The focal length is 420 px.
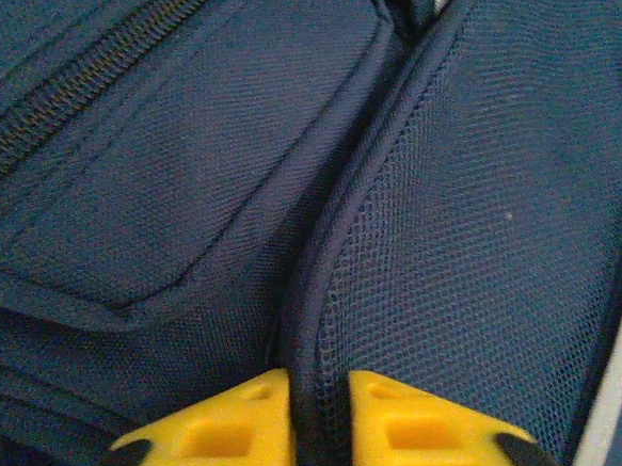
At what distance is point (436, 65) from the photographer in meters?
0.112

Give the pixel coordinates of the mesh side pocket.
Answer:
(488, 248)

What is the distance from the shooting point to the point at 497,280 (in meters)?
0.116

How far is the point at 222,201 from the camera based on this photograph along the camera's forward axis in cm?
10.2

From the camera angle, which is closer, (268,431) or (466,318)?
(268,431)

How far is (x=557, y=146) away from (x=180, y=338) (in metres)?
0.132

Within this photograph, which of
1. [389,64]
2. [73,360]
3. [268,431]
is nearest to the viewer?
[268,431]

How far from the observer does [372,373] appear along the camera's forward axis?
87 mm

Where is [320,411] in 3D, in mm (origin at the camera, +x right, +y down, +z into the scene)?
(2, 36, 84)

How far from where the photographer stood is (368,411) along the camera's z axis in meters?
0.071

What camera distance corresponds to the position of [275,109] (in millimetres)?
110

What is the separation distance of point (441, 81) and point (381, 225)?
0.045m

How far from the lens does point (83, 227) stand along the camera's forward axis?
9.1cm

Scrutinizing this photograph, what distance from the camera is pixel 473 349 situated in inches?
4.20

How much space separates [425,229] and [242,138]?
52 millimetres

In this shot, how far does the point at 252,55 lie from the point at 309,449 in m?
0.095

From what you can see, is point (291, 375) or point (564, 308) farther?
point (564, 308)

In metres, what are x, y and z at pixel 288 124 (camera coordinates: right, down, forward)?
(-0.006, -0.029, 0.111)
